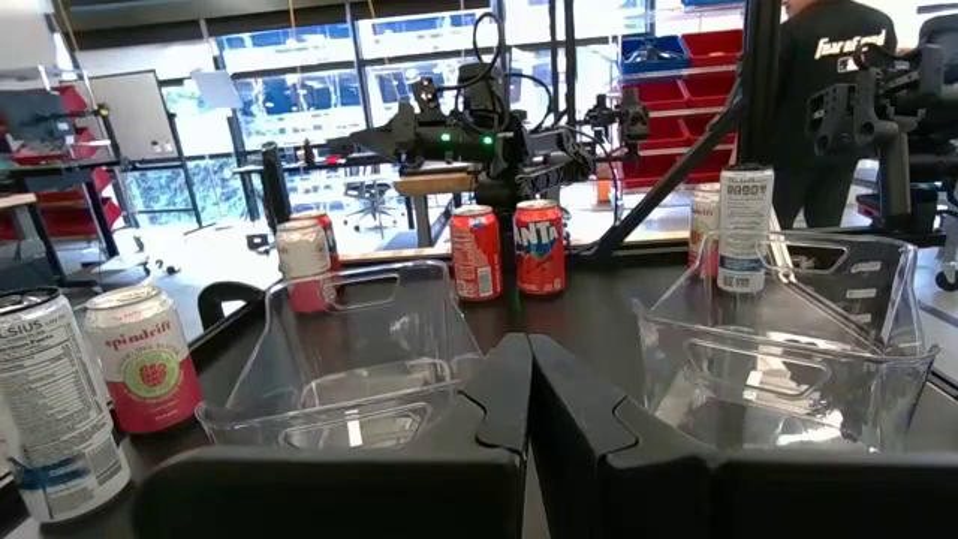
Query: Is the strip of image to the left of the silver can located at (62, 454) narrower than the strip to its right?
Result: yes
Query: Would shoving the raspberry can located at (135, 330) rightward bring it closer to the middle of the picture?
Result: yes
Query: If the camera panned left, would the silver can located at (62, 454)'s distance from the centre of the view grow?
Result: no
